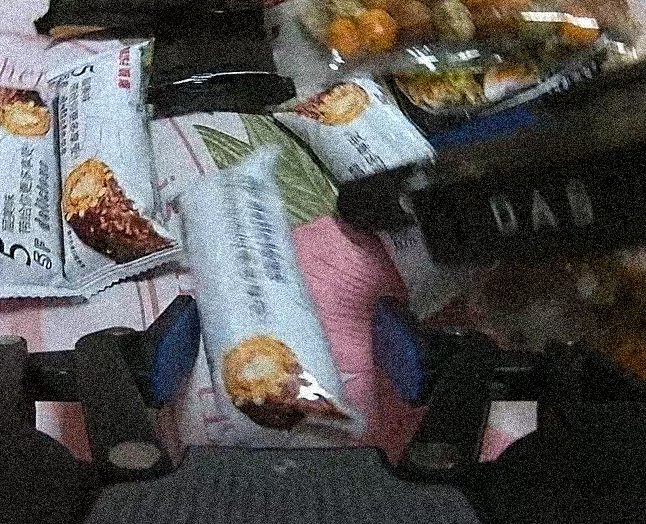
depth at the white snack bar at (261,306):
140 millimeters
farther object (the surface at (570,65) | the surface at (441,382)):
the surface at (570,65)
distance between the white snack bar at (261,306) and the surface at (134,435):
75 millimeters
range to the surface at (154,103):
194 millimeters
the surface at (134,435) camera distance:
67 millimeters
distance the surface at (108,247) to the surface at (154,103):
70 millimeters
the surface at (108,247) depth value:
157 millimeters
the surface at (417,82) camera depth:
196 millimeters
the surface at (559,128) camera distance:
83 millimeters
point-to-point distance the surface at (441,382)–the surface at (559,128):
49 millimeters
